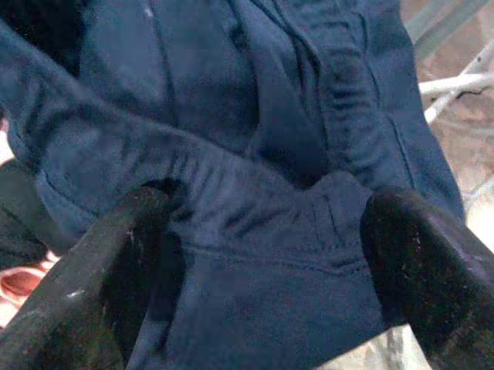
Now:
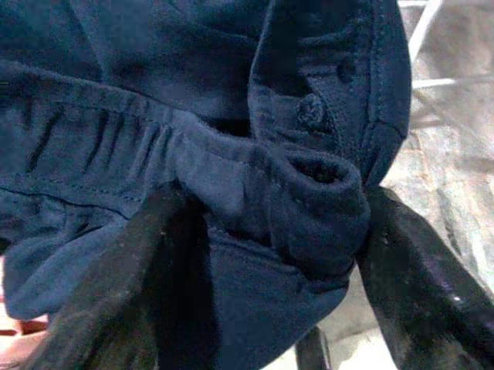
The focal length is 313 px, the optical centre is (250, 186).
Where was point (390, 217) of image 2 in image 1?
on the gripper
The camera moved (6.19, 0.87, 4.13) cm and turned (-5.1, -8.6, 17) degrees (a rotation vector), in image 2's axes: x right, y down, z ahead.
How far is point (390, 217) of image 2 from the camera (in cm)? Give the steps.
Same point in image 1: it moves with the camera, so can't triangulate
Estimated depth ≈ 7.3 cm
